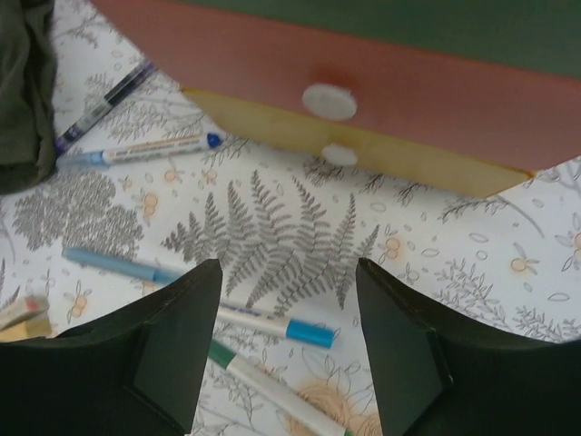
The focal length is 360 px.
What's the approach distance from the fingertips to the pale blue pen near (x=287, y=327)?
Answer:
17 mm
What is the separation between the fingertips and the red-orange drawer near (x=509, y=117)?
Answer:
97 mm
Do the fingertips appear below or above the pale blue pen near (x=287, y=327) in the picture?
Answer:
above
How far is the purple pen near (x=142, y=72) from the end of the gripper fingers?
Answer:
223 mm
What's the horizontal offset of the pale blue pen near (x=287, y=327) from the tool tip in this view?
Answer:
left 1 mm
